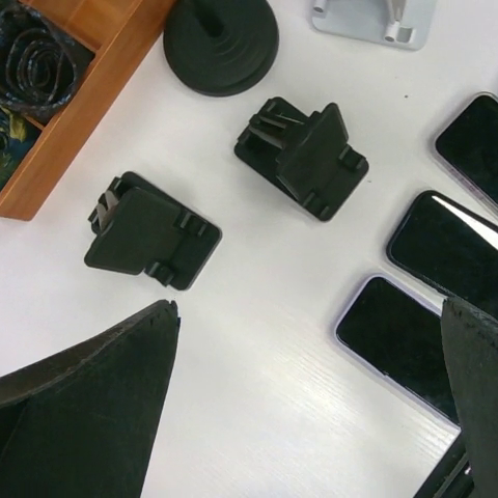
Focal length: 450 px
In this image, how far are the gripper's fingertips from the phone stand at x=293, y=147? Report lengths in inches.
7.7
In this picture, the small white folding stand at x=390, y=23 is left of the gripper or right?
right
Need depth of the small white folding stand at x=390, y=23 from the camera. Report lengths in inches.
16.1
